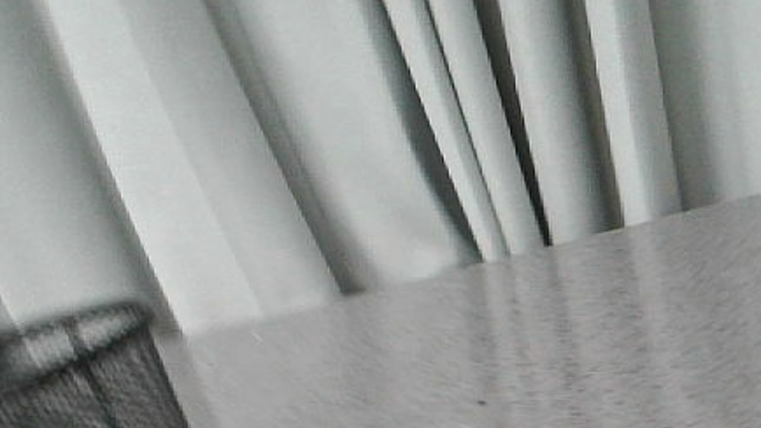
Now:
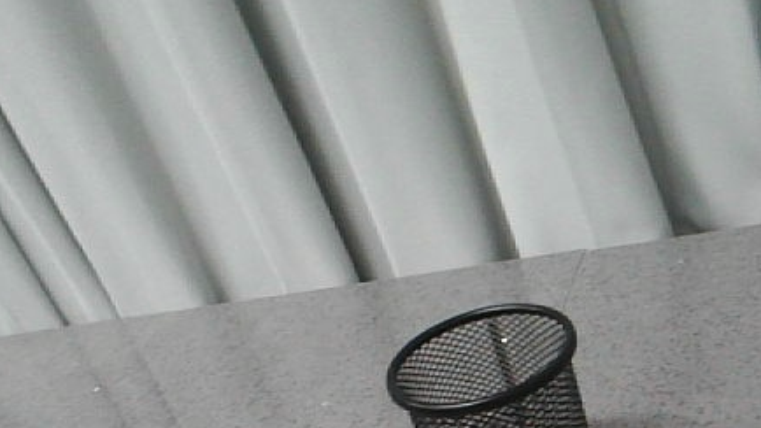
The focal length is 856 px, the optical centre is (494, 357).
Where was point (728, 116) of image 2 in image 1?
[379, 175]
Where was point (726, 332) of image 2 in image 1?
[378, 360]
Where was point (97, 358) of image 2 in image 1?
out of view
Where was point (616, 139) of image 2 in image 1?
[267, 197]
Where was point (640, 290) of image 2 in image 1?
[299, 339]
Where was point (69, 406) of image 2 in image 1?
out of view
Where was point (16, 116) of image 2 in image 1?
out of view
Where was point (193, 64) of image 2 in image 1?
out of view
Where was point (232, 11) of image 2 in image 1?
out of view
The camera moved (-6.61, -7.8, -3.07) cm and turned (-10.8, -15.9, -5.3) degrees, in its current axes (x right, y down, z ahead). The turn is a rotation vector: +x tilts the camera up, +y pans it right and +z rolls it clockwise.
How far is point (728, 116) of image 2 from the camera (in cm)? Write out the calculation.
In image 1: (379, 175)
Lens distortion: small
Without the rotation = (379, 175) rotated by (10.8, 15.9, 5.3) degrees = (645, -4)
Parallax in y = -4 − 116 = -120 px
Pixels from centre = -4 − 357 = -361 px
Depth = (focal length × move down − pixels from centre × move ahead) ÷ parallax = (856 × (-7.8) − (-361) × (-3.07)) ÷ (-120) = (-6676.8 − 1108.27) ÷ (-120) = -7785.07 ÷ (-120) = 64.9 cm
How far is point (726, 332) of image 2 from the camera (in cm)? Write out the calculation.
In image 1: (378, 360)
Lens distortion: small
Without the rotation = (378, 360) rotated by (10.8, 15.9, 5.3) degrees = (625, 196)
Parallax in y = 196 − 332 = -136 px
Pixels from centre = 196 − 357 = -161 px
Depth = (focal length × move down − pixels from centre × move ahead) ÷ parallax = (856 × (-7.8) − (-161) × (-3.07)) ÷ (-136) = (-6676.8 − 494.27) ÷ (-136) = -7171.07 ÷ (-136) = 52.7 cm
